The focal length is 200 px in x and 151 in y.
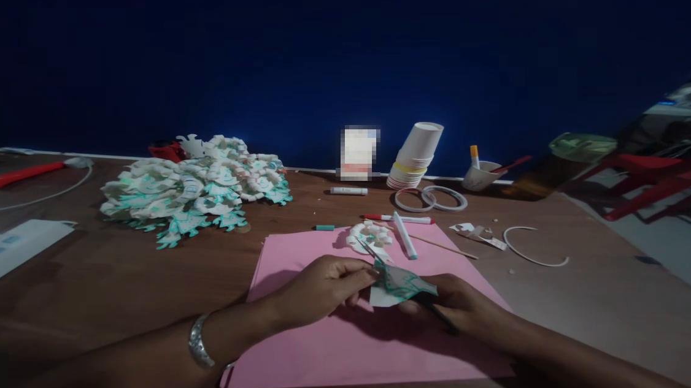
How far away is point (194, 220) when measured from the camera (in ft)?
1.060

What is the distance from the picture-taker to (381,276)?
0.720 ft

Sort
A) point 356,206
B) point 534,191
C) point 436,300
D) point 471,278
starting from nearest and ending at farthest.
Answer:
point 436,300 → point 471,278 → point 356,206 → point 534,191

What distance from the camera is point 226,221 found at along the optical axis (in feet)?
1.138

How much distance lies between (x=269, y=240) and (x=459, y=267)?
30.5cm

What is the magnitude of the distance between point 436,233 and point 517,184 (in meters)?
0.288

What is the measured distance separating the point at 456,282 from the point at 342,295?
0.408 feet

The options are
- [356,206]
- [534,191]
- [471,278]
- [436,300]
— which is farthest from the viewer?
[534,191]

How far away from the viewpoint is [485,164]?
0.484 m

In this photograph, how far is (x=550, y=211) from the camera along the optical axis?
1.460 feet

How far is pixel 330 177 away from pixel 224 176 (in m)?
0.234

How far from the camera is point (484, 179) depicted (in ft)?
1.498

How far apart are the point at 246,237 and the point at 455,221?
15.37 inches

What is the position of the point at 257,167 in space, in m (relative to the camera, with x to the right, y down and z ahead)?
(-0.200, -0.081, 0.432)

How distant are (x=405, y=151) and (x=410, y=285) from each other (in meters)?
0.309

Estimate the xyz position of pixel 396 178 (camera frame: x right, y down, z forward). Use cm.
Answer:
(11.6, -4.8, 45.1)

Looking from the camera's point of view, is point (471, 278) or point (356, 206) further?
point (356, 206)

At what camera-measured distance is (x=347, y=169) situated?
480 millimetres

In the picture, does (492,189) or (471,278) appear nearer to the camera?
(471,278)

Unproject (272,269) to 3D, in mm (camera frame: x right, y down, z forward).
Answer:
(-106, 145, 281)

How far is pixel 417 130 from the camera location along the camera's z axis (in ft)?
1.186

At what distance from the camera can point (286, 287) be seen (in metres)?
0.195

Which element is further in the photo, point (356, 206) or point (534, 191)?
point (534, 191)
